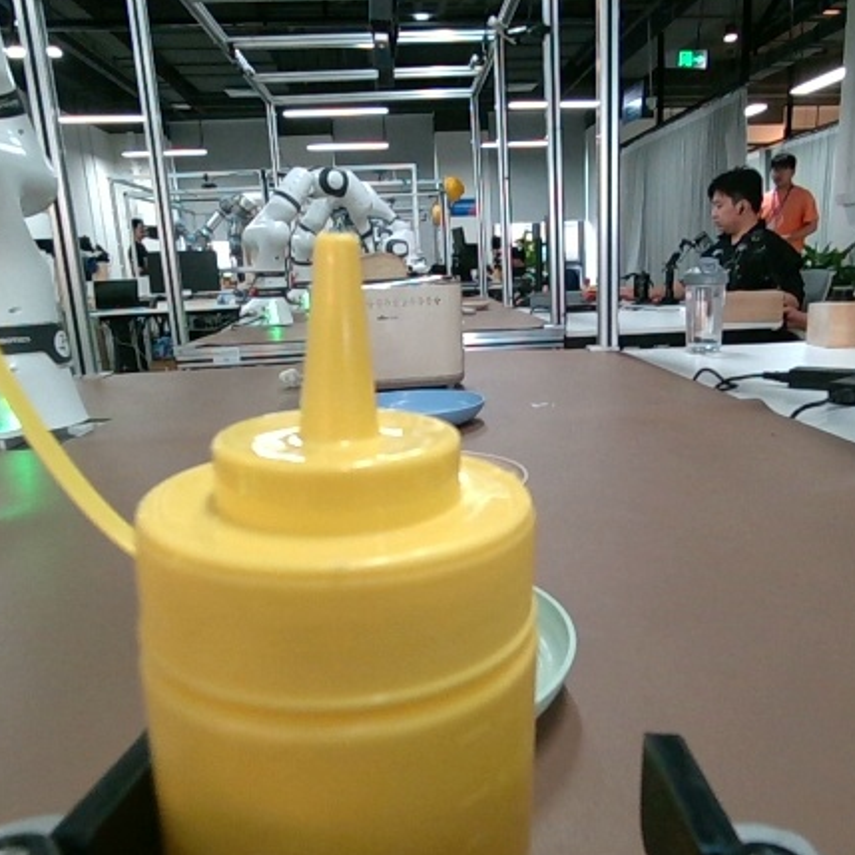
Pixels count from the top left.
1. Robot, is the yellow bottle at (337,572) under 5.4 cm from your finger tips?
No.
